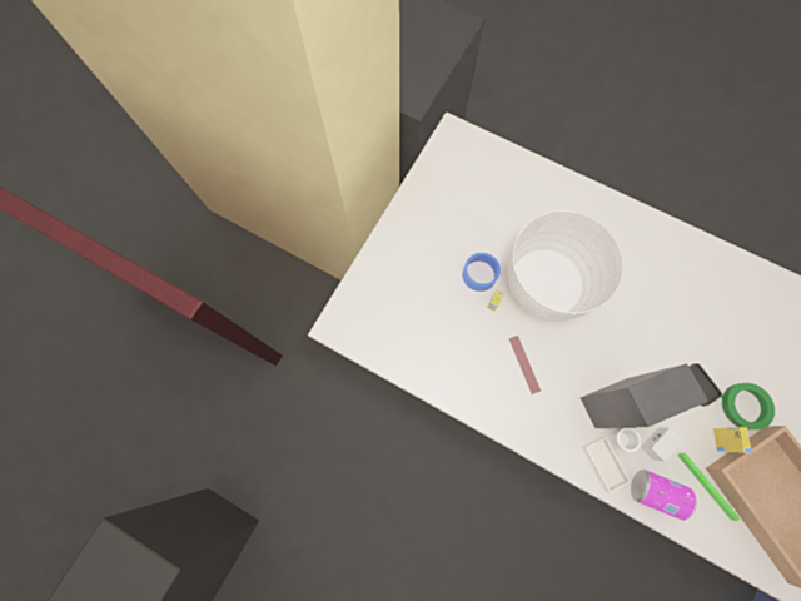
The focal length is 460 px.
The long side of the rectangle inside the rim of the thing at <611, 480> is 4.0 inches.
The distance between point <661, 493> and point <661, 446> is 4.1 inches.
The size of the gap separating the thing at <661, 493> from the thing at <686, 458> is 1.7 inches.
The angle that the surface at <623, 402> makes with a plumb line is 0 degrees.
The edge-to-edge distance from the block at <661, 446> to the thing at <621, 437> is 0.9 inches.
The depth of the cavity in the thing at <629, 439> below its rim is 1.5 inches.
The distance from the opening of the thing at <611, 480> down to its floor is 0.9 inches.
